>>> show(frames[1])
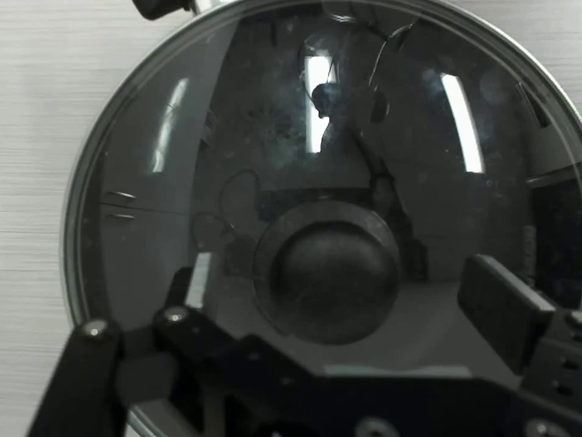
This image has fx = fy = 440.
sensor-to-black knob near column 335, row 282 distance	16.1 centimeters
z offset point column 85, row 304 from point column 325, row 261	5.6 centimeters
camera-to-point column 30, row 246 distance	32.0 centimeters
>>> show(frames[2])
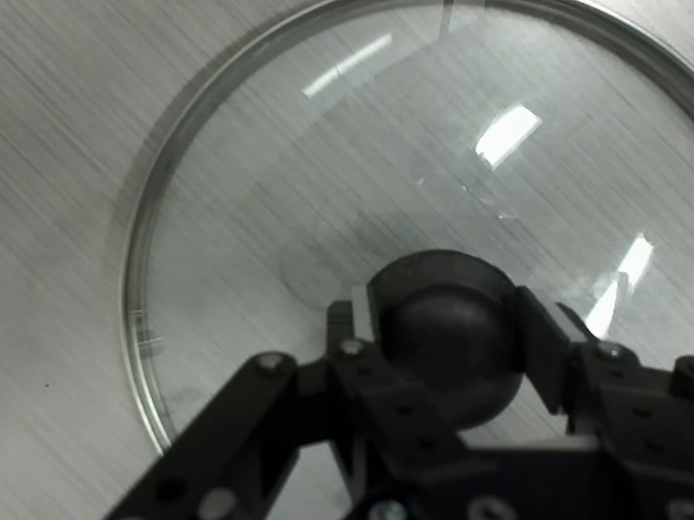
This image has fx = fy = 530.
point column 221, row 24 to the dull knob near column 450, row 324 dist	14.2 centimeters
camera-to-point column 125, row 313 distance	22.2 centimeters
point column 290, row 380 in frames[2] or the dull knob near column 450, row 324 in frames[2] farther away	The dull knob near column 450, row 324 in frames[2]
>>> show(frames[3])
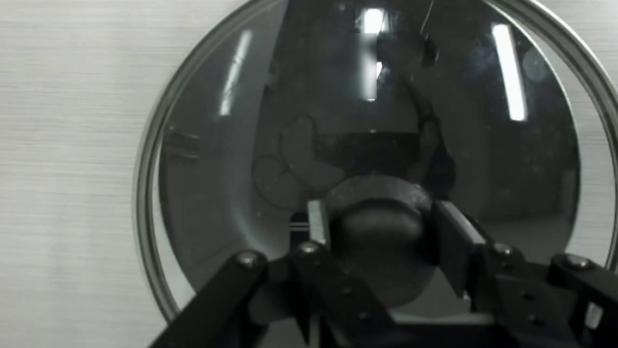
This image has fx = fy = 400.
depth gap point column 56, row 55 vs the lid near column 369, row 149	14.4 centimeters
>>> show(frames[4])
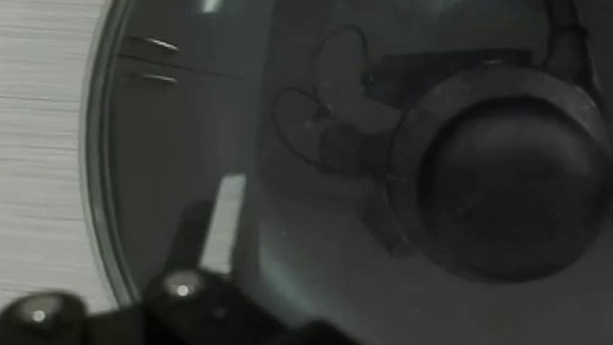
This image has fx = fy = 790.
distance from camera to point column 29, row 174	37.1 centimeters
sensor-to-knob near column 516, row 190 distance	18.4 centimeters
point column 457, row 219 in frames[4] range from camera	19.0 centimeters
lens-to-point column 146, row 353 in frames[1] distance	10.8 centimeters
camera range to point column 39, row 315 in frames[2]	22.6 centimeters
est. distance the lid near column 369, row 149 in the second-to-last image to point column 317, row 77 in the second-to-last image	4.6 centimeters
